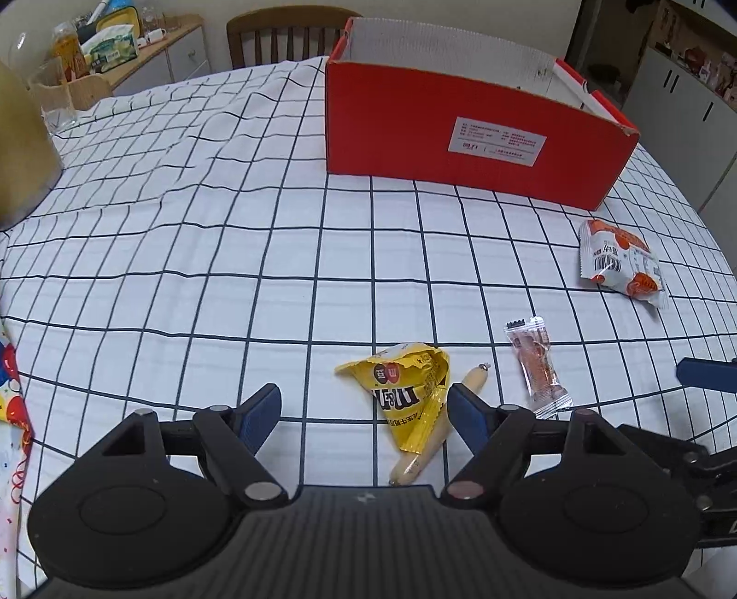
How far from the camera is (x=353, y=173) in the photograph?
0.949 feet

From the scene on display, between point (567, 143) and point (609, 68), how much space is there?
293.7cm

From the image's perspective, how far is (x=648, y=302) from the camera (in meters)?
0.238

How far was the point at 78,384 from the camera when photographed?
0.564 feet

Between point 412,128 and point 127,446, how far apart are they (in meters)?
0.267

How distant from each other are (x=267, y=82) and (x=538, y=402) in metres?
0.477

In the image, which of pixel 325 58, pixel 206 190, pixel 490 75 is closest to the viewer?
pixel 206 190

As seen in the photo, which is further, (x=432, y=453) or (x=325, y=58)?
(x=325, y=58)

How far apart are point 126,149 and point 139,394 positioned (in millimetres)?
328

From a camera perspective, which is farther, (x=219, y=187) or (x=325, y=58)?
(x=325, y=58)

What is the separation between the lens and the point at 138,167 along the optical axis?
29.7 cm

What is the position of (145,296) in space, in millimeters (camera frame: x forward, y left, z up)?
(212, 157, 7)

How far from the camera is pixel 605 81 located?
1.767 metres

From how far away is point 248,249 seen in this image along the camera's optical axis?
23.9 centimetres

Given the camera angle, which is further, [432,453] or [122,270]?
[122,270]

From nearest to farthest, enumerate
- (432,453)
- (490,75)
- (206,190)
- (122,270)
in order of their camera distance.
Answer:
1. (432,453)
2. (122,270)
3. (206,190)
4. (490,75)

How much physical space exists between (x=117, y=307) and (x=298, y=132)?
0.250 metres

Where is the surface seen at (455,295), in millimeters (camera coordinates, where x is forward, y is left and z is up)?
(228, -62, 8)

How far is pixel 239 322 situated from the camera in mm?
207

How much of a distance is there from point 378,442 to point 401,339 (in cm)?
6.4

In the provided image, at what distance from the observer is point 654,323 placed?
226mm

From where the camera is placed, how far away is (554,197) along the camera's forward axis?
0.289 metres

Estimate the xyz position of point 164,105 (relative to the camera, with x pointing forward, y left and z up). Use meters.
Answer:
(0.379, 0.293, 0.296)
